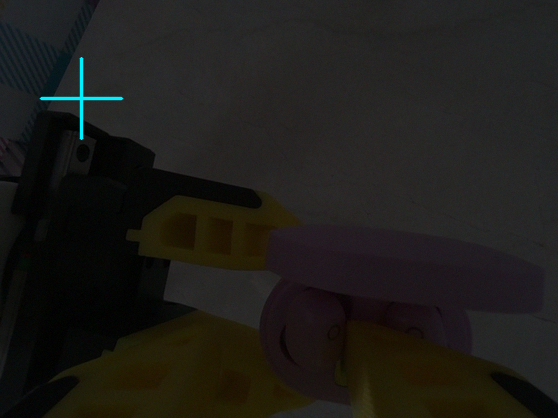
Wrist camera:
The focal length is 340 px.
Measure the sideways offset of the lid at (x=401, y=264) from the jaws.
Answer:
0.021 m to the right
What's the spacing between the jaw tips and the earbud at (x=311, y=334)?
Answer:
~0.010 m
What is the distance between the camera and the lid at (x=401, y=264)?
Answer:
~0.060 m
